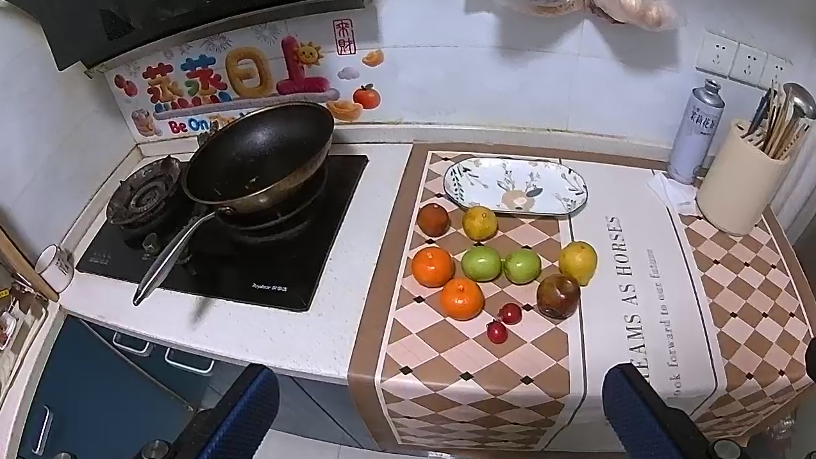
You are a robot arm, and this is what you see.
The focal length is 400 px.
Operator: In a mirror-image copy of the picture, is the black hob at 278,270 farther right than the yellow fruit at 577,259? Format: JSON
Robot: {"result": "yes"}
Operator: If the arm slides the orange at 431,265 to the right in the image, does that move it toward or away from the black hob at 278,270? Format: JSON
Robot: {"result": "away from"}
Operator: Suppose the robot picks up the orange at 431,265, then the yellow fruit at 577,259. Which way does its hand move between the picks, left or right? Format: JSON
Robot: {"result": "right"}
